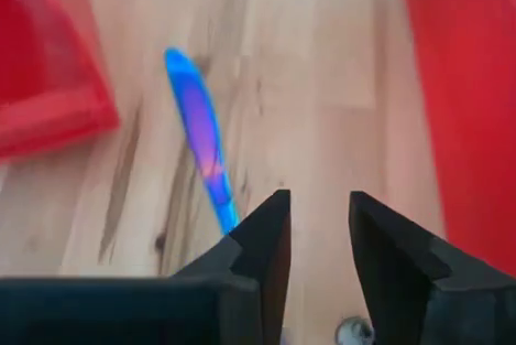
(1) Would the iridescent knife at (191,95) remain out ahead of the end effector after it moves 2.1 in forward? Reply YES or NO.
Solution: YES
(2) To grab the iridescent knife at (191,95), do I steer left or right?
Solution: left
